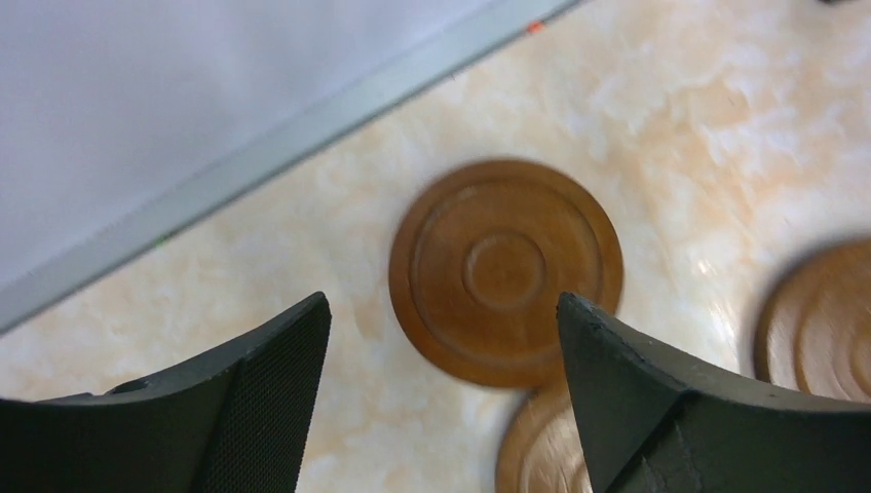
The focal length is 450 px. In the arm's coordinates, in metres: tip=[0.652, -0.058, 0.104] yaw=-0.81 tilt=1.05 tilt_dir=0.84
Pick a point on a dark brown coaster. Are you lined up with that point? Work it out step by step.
Dark brown coaster: pixel (506, 240)
Going straight down, the gripper lands at: (460, 310)
Gap right in the image ~ 0.023 m
Gap up in the image ~ 0.032 m
Image right, in the arm's axes = (cos(yaw), sin(yaw)) = (cos(-0.81), sin(-0.81)) = (0.689, -0.724)
Image up, in the arm's axes = (-sin(yaw), cos(yaw)) = (0.724, 0.689)
Move = gap right * image right + gap up * image up = 0.023 * (0.689, -0.724) + 0.032 * (0.724, 0.689) = (0.039, 0.005) m
Target = tip + move = (0.652, -0.058) + (0.039, 0.005) = (0.691, -0.053) m
Distance to move = sqrt(0.039**2 + 0.005**2) = 0.039 m
Lined up (within 0.02 m)? 0.039 >= 0.02, so no
